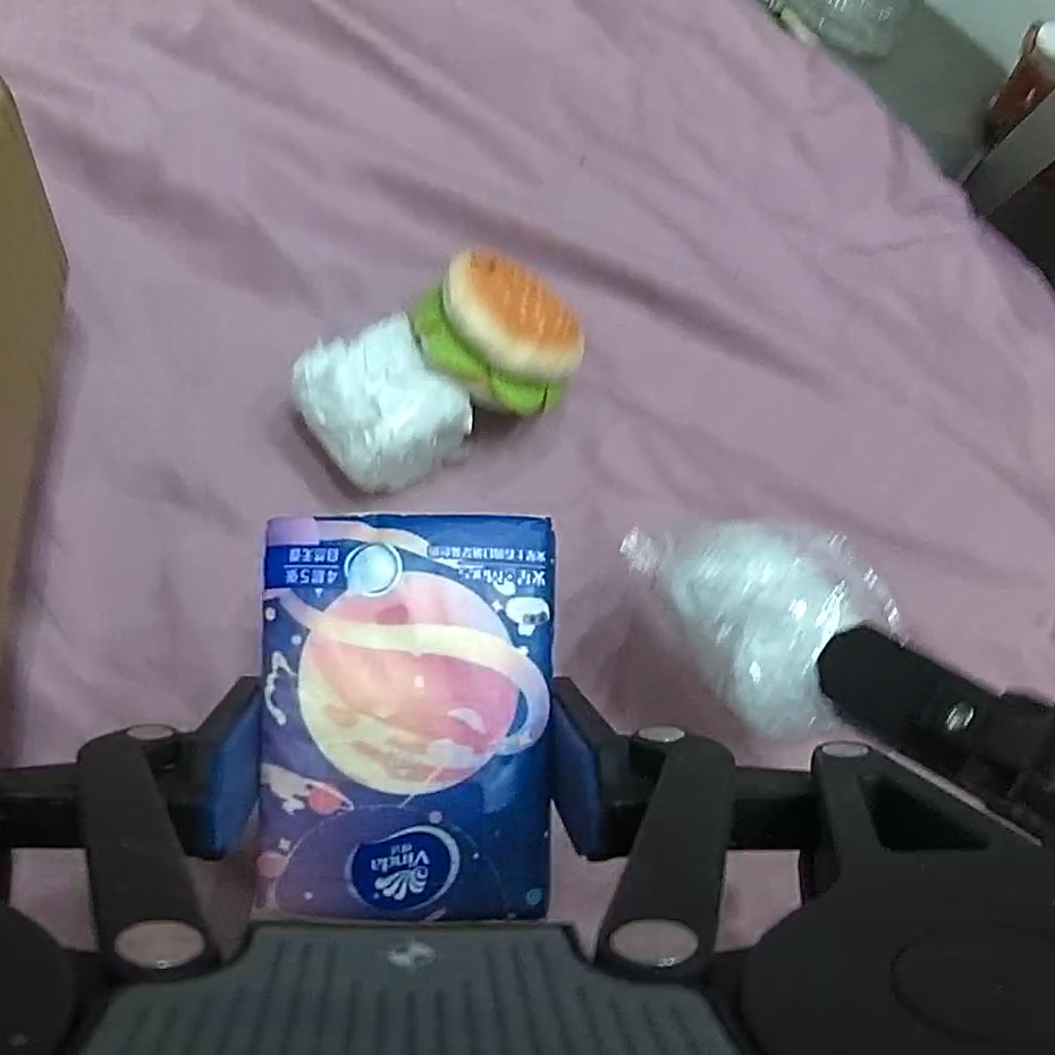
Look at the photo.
quick check: the small burger plush or the blue planet-print packet closer to cam?
The closer one is the blue planet-print packet.
Is the small burger plush's width under 7 cm? Yes or no?
Yes
How far back from the lens is the pink bed sheet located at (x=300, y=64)? Report lengths in cm.
The pink bed sheet sits about 31.7 cm away.
